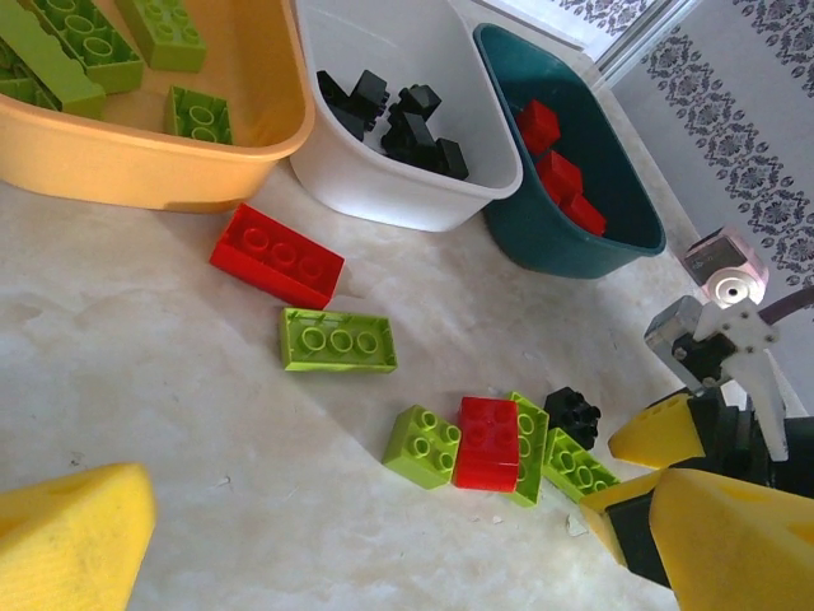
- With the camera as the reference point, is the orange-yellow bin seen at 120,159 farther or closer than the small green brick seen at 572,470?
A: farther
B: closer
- B
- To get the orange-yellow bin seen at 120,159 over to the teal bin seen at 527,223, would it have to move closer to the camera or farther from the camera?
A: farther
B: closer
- A
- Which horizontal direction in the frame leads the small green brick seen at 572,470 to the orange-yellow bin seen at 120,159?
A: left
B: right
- A
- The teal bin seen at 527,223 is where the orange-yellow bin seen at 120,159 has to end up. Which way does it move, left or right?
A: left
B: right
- B
